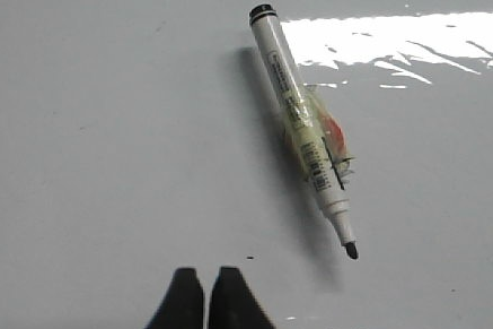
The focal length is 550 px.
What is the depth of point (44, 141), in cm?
29.2
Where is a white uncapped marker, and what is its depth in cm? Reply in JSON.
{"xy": [304, 133], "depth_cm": 26.7}
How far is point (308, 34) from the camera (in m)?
0.311
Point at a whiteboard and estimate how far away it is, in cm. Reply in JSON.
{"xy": [15, 126], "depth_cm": 29.5}
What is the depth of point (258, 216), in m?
0.279
